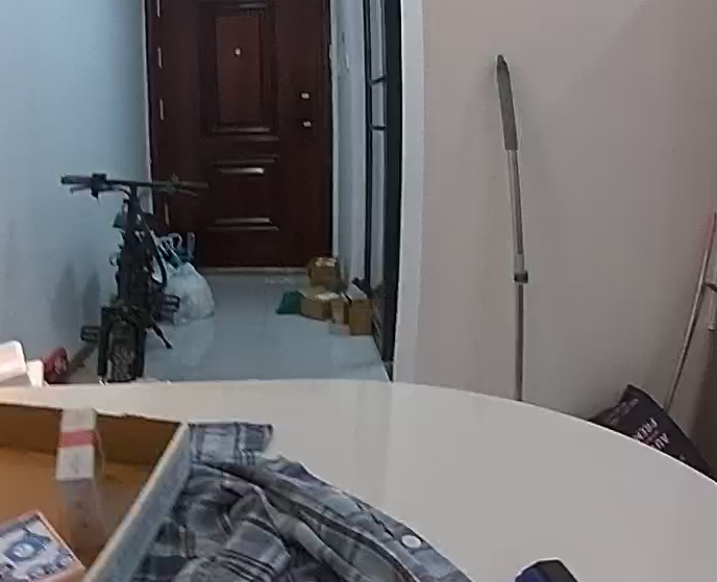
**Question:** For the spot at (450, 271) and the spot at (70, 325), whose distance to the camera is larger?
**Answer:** The spot at (70, 325).

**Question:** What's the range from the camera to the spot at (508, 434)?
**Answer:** Approximately 0.55 metres.

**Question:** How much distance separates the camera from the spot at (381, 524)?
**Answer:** Approximately 0.39 metres.

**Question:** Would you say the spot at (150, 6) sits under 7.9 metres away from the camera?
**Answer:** Yes.

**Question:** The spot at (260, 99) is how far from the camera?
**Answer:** Approximately 4.08 metres.

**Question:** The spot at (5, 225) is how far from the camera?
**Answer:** Approximately 1.88 metres.

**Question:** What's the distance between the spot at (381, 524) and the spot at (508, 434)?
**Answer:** Approximately 0.20 metres.

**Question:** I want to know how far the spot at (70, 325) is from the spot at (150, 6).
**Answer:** Approximately 2.46 metres.

